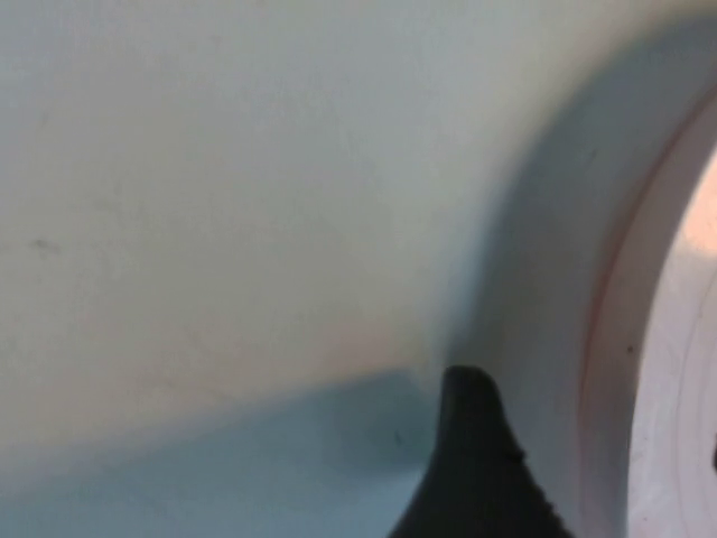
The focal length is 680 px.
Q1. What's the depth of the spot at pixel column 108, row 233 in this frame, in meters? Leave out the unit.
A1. 0.098

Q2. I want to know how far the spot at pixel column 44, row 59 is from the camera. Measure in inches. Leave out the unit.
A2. 3.7

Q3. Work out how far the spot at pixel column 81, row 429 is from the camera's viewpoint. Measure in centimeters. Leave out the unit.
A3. 9.7

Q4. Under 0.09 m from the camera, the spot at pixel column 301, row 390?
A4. Nope

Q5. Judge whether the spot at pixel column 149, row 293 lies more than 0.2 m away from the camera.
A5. Nope

